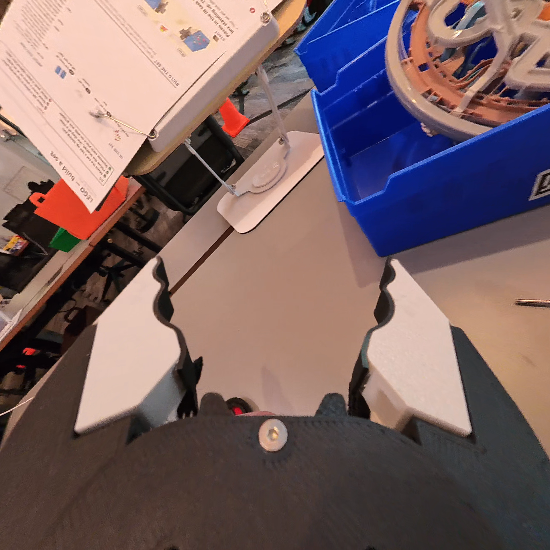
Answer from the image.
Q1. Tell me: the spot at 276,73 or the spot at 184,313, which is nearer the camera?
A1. The spot at 184,313

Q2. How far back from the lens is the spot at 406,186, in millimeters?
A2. 158 millimetres

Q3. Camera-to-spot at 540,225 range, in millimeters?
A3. 181 millimetres

